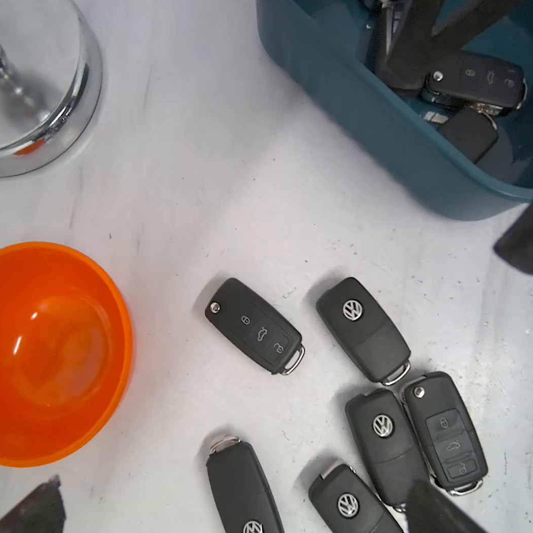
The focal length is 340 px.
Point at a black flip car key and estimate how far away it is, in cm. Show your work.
Location: (436, 407)
Opposite edges: (421, 443), (473, 424)
Apparent size = √((473 - 421)² + (443 - 424)²) = 55 px
Real size ≈ 3.3 cm
Depth = focal length · real size / apparent size = 340 · 3.3 / 55 = 20.4 cm
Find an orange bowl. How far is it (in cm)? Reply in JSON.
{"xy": [29, 356], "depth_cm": 21.6}
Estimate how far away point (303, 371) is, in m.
0.228
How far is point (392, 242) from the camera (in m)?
0.236
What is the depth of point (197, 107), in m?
0.251
